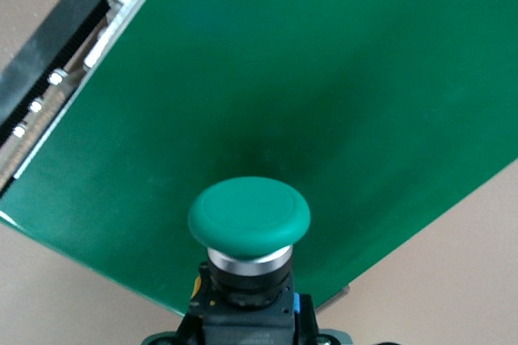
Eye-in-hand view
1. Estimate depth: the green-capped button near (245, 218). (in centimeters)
10.3 cm from the camera.
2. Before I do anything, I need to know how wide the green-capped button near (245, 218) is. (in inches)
About 1.4 in, judging by the image.
